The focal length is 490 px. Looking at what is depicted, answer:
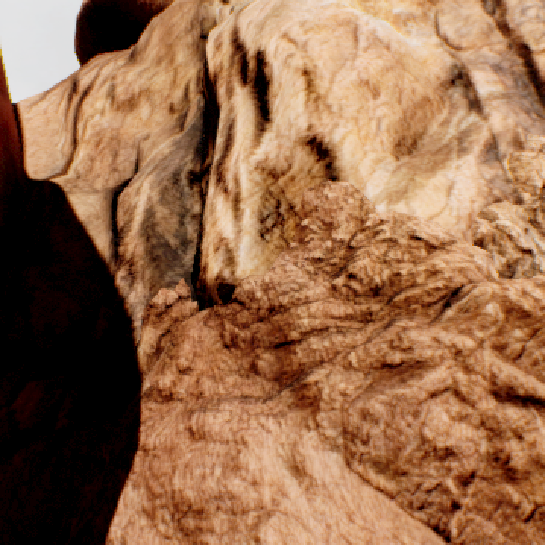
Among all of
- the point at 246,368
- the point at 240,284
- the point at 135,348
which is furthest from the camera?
the point at 135,348

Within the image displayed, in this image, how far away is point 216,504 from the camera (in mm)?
3203

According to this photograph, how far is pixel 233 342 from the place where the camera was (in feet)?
14.2

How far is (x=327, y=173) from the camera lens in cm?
479

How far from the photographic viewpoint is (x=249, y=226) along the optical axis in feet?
14.9

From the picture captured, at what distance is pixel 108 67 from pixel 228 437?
7719 mm

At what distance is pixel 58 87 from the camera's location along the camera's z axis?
29.1ft

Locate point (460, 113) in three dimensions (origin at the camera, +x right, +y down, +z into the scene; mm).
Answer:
(2029, -1761, 5618)

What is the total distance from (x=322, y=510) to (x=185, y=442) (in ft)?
3.72

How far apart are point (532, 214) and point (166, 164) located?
446 cm

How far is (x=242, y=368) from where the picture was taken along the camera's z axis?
4.16 metres

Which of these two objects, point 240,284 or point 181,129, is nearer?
point 240,284

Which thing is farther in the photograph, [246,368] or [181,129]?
[181,129]

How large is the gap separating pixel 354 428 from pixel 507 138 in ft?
12.0

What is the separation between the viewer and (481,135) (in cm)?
537

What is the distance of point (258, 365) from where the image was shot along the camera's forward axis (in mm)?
4090

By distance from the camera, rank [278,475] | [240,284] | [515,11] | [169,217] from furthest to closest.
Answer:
[515,11], [169,217], [240,284], [278,475]

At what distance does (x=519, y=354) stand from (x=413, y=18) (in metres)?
5.45

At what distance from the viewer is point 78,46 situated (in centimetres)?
1266

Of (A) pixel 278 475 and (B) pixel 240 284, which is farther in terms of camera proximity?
(B) pixel 240 284

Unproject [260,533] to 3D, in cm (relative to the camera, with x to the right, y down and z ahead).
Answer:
(-9, 157, 295)

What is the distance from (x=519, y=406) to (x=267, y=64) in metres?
3.98

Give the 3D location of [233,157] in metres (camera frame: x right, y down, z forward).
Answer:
(-0.42, -1.15, 4.79)
